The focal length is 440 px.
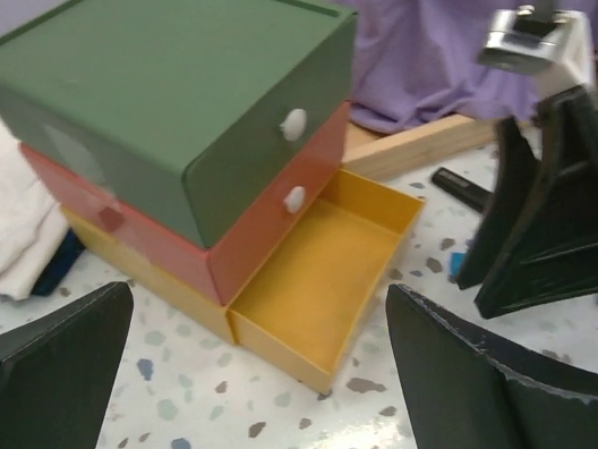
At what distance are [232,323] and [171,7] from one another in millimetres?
244

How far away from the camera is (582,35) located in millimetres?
237

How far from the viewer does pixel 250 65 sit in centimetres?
26.9

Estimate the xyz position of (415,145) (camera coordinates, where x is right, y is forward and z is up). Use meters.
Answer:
(0.125, 0.480, 0.085)

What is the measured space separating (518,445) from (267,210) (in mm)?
256

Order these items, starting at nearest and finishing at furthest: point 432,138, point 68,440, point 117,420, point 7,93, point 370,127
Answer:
point 68,440, point 7,93, point 117,420, point 432,138, point 370,127

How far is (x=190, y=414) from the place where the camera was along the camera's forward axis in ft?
1.156

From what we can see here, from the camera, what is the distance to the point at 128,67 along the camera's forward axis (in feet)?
0.890

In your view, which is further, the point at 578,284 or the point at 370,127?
the point at 370,127

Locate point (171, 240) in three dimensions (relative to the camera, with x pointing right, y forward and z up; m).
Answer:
(-0.082, 0.282, -0.011)

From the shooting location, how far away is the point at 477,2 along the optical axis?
45.9 cm

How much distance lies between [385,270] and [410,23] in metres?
0.284

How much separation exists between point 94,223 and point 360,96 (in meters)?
0.344

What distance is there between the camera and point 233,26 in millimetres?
298

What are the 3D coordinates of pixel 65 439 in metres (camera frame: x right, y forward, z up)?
(-0.055, 0.101, -0.050)

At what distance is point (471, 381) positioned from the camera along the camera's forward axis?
8.7 centimetres

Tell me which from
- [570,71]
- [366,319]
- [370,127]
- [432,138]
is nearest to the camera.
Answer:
[570,71]

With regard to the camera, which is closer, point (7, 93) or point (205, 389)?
point (7, 93)

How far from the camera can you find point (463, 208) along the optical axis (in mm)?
478

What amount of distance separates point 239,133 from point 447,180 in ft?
1.024

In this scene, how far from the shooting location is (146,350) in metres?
0.386

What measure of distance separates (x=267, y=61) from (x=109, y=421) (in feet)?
0.992

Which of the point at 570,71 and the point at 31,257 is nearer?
the point at 570,71
